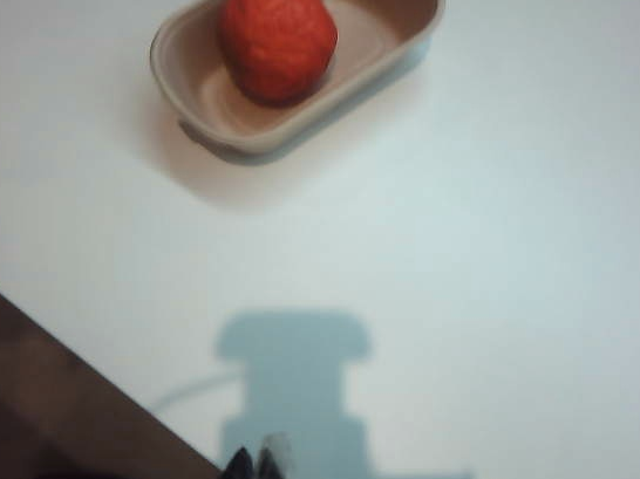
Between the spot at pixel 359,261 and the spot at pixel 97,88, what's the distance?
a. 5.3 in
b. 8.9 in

b.

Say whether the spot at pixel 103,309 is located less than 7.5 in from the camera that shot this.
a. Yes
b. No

b.

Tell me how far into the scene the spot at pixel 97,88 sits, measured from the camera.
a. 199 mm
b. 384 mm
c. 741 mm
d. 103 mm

b.

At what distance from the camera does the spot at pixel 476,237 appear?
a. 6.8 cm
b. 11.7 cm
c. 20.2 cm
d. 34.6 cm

d.

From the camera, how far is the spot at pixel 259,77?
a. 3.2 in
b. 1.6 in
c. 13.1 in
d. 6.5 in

c.

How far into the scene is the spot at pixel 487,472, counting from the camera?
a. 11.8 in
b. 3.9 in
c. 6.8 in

a.

